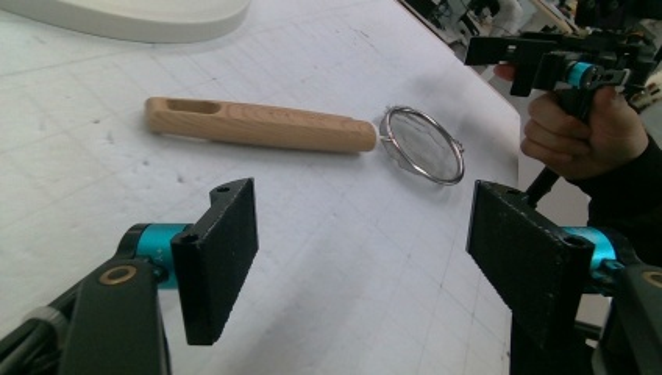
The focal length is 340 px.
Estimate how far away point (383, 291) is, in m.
0.160
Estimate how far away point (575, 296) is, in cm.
6.7
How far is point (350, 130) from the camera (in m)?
0.190
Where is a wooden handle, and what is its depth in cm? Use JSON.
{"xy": [247, 124], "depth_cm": 15.6}
